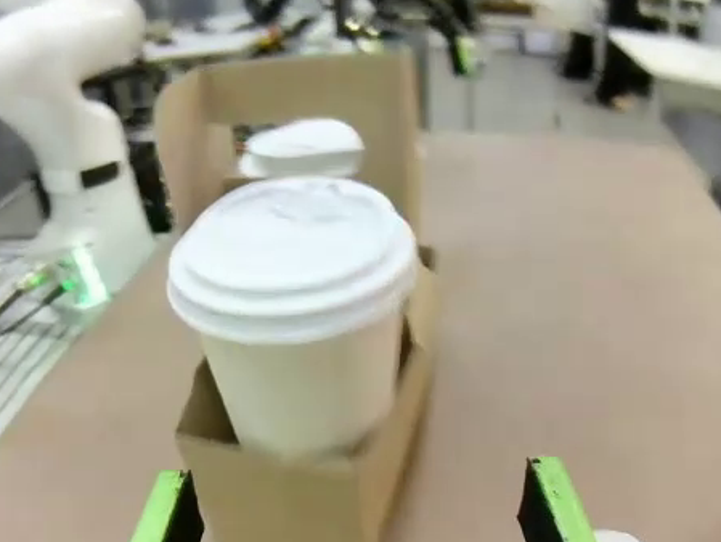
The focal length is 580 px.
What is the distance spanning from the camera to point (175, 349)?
0.42 m

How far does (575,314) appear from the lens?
0.43 metres

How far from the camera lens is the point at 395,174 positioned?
23.7cm

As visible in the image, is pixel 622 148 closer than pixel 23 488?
No

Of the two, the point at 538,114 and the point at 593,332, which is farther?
the point at 538,114

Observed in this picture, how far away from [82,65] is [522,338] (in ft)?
1.84

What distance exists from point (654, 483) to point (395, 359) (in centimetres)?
18.7

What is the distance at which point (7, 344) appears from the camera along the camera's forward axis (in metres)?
0.68

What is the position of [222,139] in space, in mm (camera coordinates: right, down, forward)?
(-60, -59, 250)

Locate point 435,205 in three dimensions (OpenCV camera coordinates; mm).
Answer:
(79, -69, 607)

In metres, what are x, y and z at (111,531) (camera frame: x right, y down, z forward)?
(-0.140, 0.144, 0.285)

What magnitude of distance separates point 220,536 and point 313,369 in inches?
5.48

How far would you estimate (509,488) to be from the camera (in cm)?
30.1

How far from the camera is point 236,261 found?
18.5 centimetres

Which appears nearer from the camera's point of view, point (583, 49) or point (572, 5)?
point (583, 49)

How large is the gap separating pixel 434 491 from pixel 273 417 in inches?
5.31

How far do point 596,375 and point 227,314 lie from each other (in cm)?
28.7

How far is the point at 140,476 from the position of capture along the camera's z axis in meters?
0.32

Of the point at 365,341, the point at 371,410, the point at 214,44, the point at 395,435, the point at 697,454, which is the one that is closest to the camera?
the point at 365,341

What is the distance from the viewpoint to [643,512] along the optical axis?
276 mm

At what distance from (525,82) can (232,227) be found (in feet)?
15.65

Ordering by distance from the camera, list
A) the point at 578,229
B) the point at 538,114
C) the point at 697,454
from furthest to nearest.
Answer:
1. the point at 538,114
2. the point at 578,229
3. the point at 697,454

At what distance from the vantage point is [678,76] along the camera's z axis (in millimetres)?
1247
